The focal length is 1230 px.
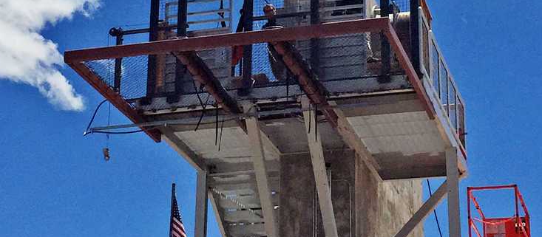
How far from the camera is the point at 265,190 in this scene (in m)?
23.8

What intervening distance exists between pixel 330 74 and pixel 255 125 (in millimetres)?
1834

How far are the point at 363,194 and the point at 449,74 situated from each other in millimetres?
3152

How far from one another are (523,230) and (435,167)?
10.1ft

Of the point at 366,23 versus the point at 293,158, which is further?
the point at 293,158

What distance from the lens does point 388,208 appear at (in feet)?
91.5

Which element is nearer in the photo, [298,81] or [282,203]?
[298,81]

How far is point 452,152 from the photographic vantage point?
25466mm

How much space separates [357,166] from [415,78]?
4404 mm

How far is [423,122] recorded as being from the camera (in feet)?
79.9

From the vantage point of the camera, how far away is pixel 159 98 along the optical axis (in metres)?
24.2

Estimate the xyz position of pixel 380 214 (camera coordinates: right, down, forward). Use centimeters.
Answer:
(241, 211, 2710)

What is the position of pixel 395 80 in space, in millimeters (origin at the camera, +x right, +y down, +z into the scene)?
(2281, -687, 22400)

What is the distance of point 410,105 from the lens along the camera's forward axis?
2333 centimetres

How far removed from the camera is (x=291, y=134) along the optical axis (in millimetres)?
25350

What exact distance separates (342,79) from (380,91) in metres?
0.73

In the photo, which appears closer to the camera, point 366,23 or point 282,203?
point 366,23

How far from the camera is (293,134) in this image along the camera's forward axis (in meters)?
25.3

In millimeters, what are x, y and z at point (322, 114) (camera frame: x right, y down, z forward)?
(973, -83, 23116)

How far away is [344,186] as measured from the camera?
83.7 ft

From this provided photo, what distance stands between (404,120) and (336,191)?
232cm
